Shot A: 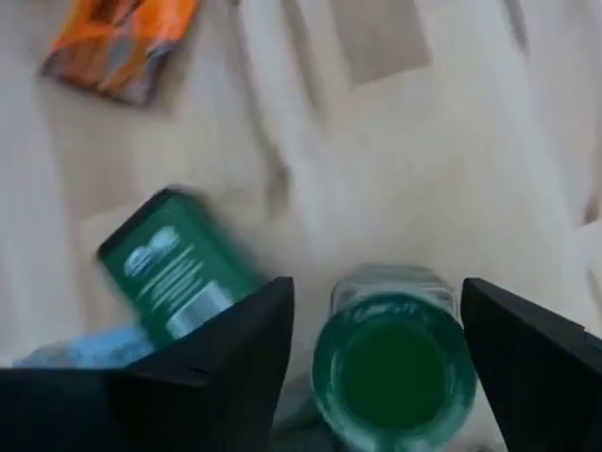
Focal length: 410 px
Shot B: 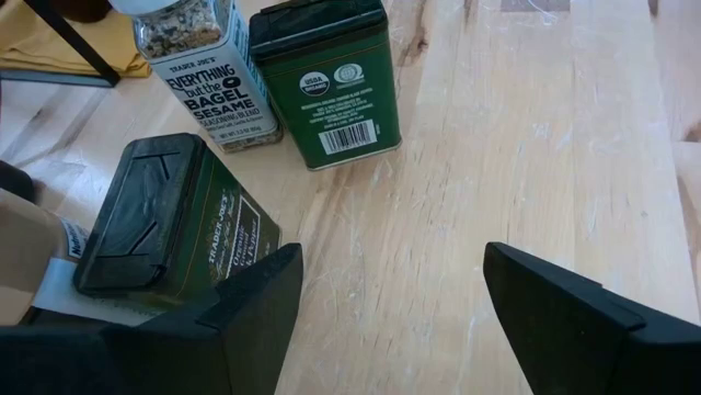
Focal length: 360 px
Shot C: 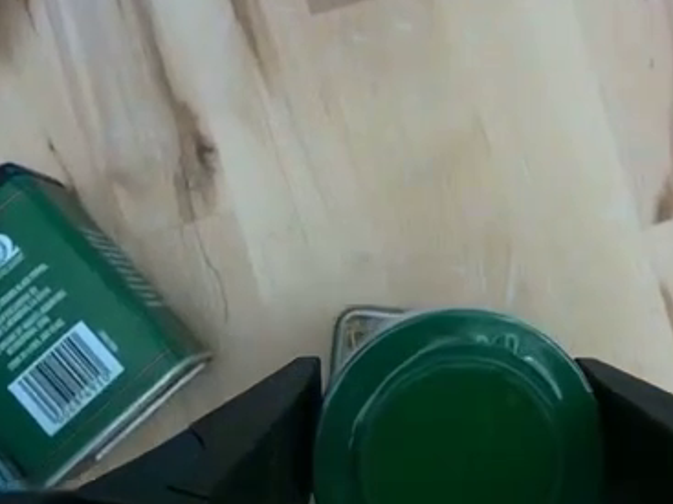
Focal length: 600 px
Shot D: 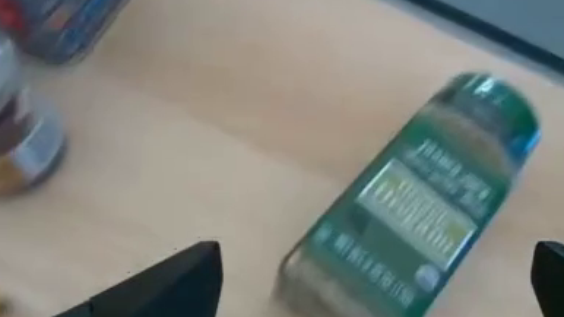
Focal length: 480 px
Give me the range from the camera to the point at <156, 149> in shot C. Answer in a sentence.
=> Its depth is about 8.3 inches.
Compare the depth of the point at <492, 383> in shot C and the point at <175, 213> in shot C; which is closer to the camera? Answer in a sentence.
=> The point at <492, 383> in shot C is nearer.
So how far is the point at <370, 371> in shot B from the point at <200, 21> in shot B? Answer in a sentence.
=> They're about 6.7 inches apart.
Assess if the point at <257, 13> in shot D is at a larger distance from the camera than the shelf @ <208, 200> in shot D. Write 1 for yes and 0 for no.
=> 1
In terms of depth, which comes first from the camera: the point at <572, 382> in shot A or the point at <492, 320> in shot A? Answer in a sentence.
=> I'd say the point at <572, 382> in shot A.
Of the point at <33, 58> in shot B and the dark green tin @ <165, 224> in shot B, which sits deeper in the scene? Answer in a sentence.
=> The point at <33, 58> in shot B lies farther out.
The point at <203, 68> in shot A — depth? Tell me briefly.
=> About 9.4 inches.
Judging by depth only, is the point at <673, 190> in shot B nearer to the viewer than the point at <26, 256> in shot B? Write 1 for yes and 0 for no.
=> 0
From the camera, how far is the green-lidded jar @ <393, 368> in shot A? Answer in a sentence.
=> I'd estimate 3.9 inches.
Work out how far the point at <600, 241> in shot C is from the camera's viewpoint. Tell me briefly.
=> Roughly 7.7 inches.
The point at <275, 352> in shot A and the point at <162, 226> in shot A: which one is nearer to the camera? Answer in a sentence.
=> The point at <275, 352> in shot A sits closer.
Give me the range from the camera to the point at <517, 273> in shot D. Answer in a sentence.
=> That's 7.0 inches.
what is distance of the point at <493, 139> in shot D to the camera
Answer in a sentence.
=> That's 6.2 inches.
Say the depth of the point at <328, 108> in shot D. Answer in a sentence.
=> It's roughly 8.2 inches from the lens.
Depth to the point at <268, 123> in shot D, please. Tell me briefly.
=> 7.9 inches.
